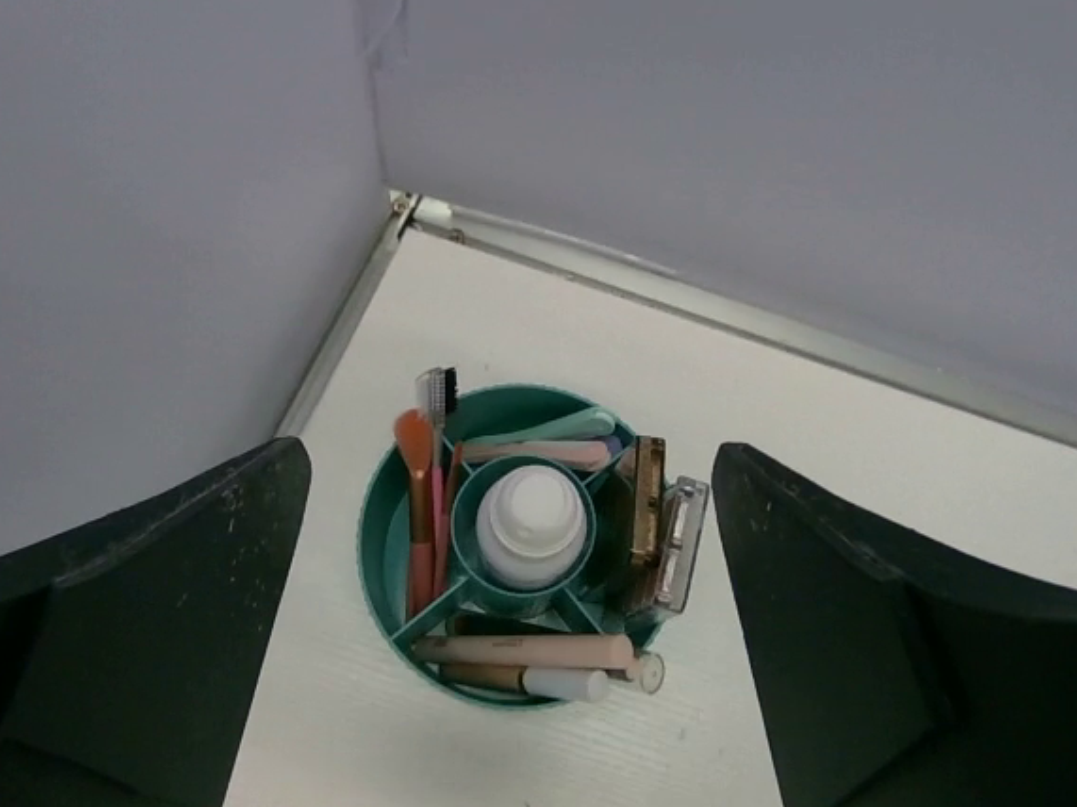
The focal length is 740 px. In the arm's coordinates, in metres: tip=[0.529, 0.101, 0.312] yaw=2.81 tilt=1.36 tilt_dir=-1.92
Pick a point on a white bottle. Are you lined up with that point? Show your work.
White bottle: pixel (530, 515)
Going straight down, the gripper lands at: (488, 618)
Gap right in the picture ≈ 0.014 m
Gap up in the picture ≈ 0.026 m
Picture right, in the arm's axes = (cos(yaw), sin(yaw)) = (cos(2.81), sin(2.81)) = (-0.946, 0.326)
Picture up, in the arm's axes = (-sin(yaw), cos(yaw)) = (-0.326, -0.946)
Move = gap right · picture right + gap up · picture up = 0.014 · (-0.946, 0.326) + 0.026 · (-0.326, -0.946) = (-0.022, -0.020) m
Goal = tip + move = (0.529, 0.101) + (-0.022, -0.020) = (0.507, 0.081) m
Distance to move = √((-0.022)² + (-0.020)²) = 0.030 m
Lined up (within 0.02 m)? 0.030 ≥ 0.02, so no
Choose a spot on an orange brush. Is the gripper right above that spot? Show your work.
Orange brush: pixel (414, 430)
Going straight down, the gripper lands at: (488, 618)
Gap right in the picture ≈ -0.038 m
Gap up in the picture ≈ 0.081 m
Picture right, in the arm's axes = (cos(yaw), sin(yaw)) = (cos(2.81), sin(2.81)) = (-0.946, 0.326)
Picture up, in the arm's axes = (-sin(yaw), cos(yaw)) = (-0.326, -0.946)
Move = gap right · picture right + gap up · picture up = -0.038 · (-0.946, 0.326) + 0.081 · (-0.326, -0.946) = (0.010, -0.089) m
Goal = tip + move = (0.529, 0.101) + (0.010, -0.089) = (0.539, 0.012) m
Distance to move = √(0.010² + (-0.089)²) = 0.090 m
Lined up (within 0.02 m)? 0.090 ≥ 0.02, so no
